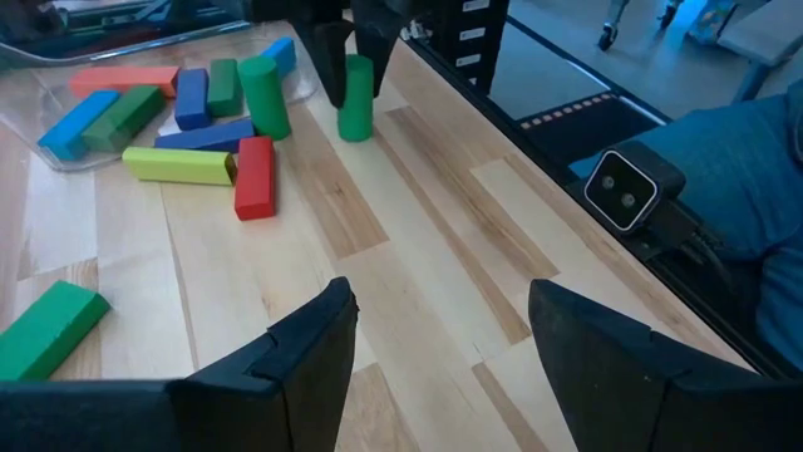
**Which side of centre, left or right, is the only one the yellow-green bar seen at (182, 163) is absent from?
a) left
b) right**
b

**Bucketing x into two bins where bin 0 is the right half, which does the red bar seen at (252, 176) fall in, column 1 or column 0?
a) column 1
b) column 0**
a

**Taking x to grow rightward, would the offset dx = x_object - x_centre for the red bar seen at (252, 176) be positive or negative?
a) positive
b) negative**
b

